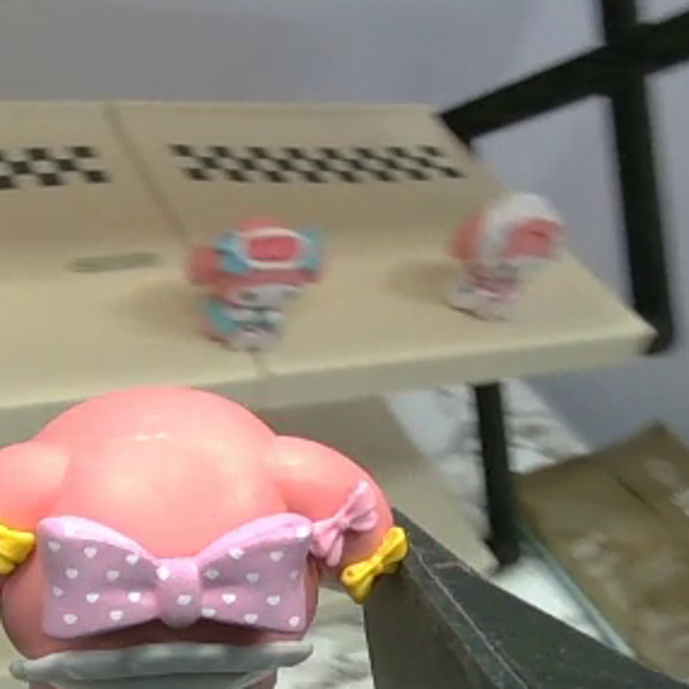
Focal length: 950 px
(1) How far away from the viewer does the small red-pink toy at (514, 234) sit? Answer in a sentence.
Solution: The estimated depth of the small red-pink toy at (514, 234) from the camera is 44.0 centimetres.
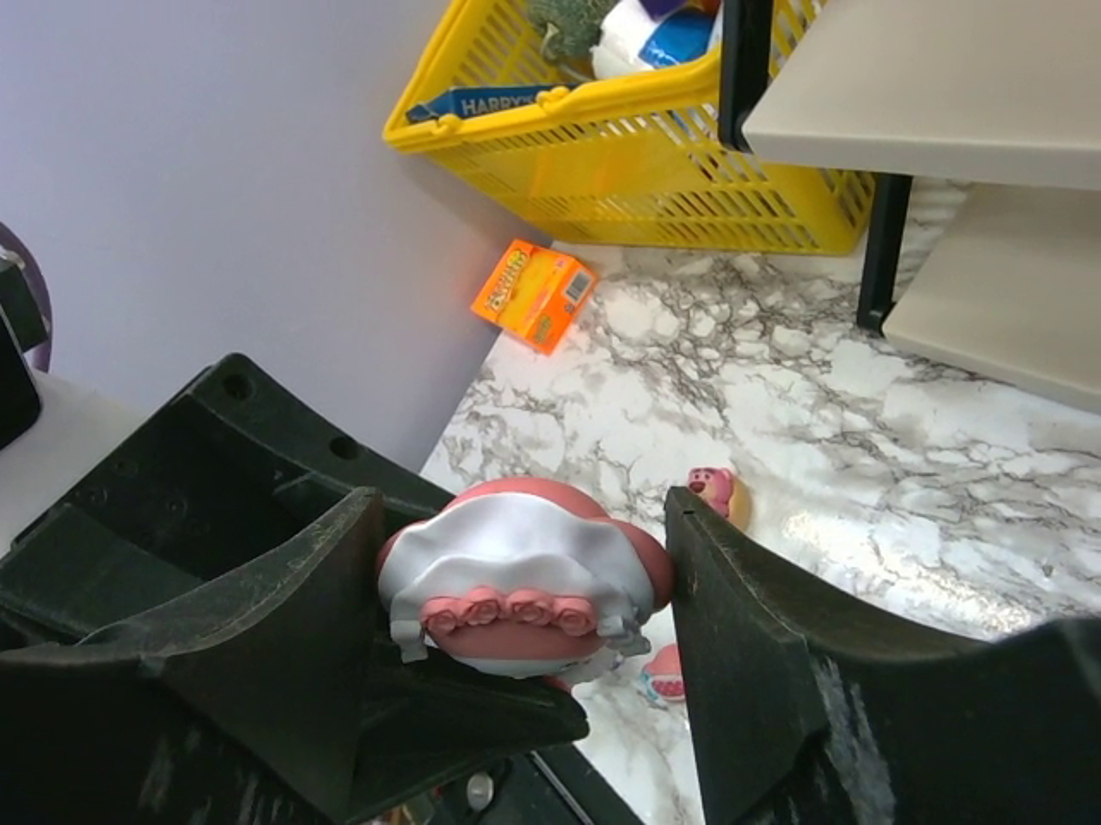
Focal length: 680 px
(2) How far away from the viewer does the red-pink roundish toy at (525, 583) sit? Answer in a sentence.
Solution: The estimated depth of the red-pink roundish toy at (525, 583) from the camera is 11.6 centimetres.
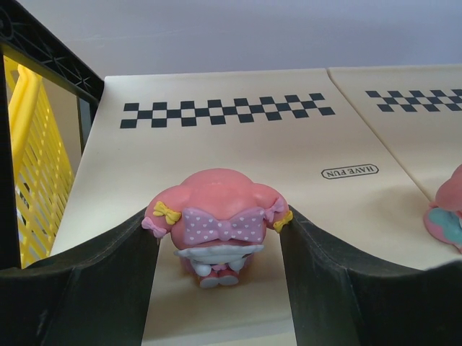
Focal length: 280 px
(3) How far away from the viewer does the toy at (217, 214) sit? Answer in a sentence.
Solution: The estimated depth of the toy at (217, 214) from the camera is 10.5 centimetres.
